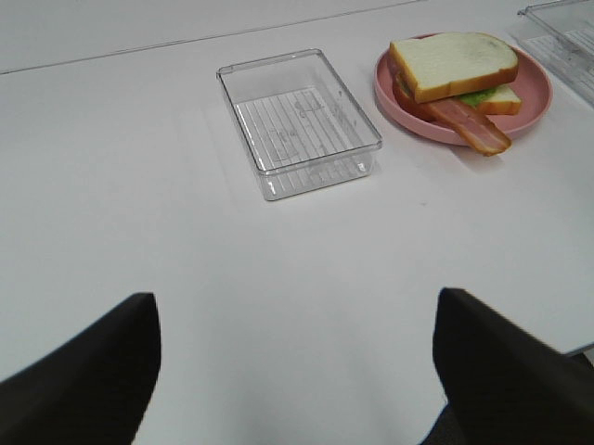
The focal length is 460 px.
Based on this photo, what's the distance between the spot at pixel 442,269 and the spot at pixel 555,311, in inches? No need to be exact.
4 inches.
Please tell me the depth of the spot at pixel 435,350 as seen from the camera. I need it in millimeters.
120 millimeters.
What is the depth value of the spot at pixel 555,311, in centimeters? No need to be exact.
39 centimeters.
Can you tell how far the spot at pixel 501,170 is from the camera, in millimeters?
503 millimeters.
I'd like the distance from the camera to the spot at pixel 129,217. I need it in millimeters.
465 millimeters.
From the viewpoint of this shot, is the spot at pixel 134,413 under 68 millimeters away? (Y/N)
N.
